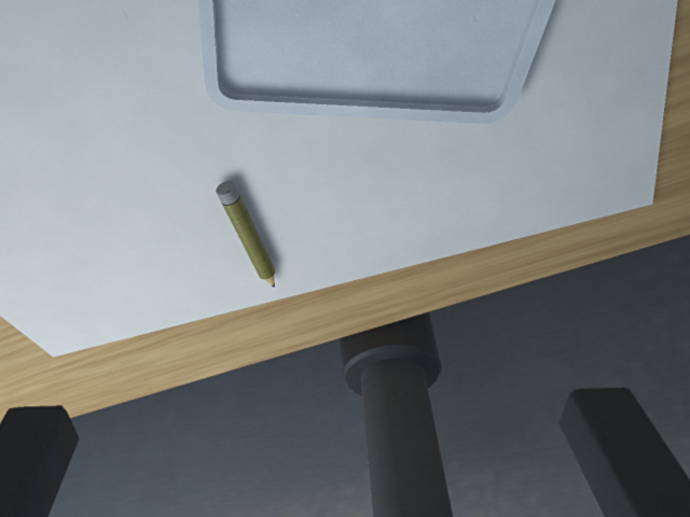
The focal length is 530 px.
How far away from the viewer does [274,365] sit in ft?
2.710

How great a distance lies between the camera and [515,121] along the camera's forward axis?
321 millimetres

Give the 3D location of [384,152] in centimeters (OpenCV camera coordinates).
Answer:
(2.4, -6.6, 33.0)

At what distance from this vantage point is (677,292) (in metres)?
0.650

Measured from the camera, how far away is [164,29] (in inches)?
10.46

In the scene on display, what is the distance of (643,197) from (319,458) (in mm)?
502

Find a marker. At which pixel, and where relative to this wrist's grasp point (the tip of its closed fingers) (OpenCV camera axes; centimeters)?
(246, 231), offset (-6.1, -4.9, 24.7)

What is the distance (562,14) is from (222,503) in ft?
2.252

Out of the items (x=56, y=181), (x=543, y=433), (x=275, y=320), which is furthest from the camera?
(x=543, y=433)

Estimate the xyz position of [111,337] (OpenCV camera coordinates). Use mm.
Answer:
(-205, 70, 448)

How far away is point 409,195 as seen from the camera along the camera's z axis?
356mm

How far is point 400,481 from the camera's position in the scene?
15.00 inches

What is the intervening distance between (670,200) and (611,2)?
16.1 centimetres

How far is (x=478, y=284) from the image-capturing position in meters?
0.429

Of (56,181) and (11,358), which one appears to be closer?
(56,181)

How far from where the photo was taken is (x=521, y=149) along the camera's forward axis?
33.5 centimetres

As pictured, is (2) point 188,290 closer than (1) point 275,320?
Yes

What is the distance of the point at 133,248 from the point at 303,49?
0.194 m
